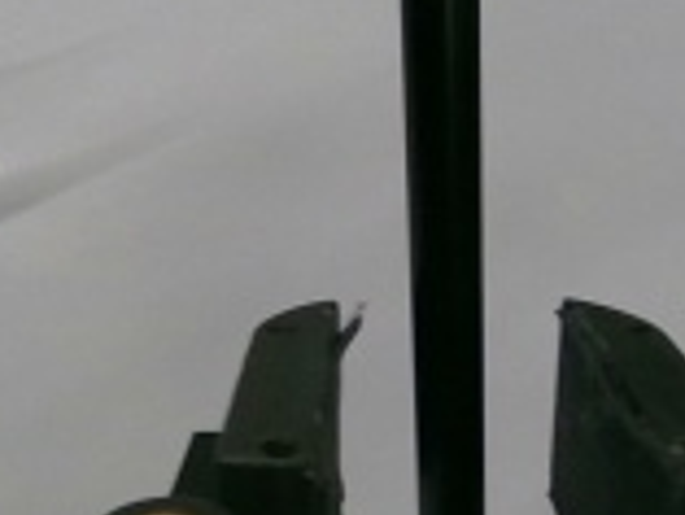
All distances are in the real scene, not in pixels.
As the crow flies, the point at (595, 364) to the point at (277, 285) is 6in.
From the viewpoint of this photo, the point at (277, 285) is 10in away.
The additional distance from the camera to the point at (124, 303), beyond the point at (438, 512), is 6in.
